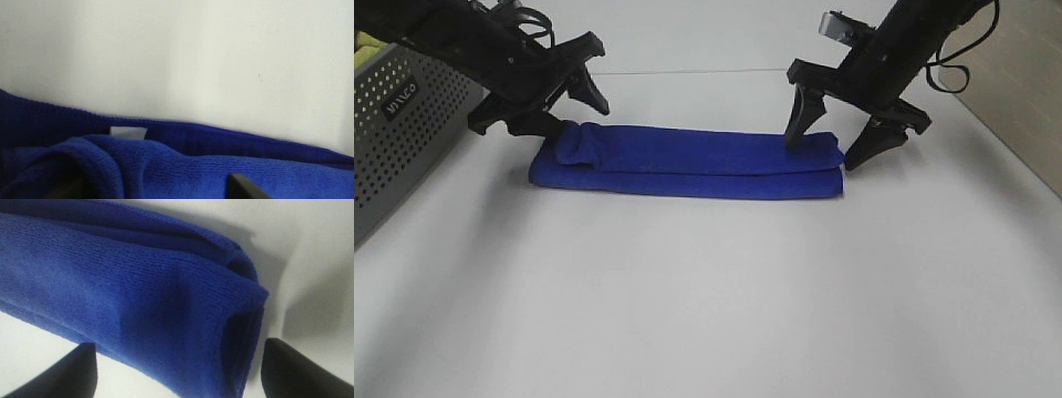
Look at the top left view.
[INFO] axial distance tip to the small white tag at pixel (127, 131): 60 mm
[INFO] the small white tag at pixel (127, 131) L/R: left
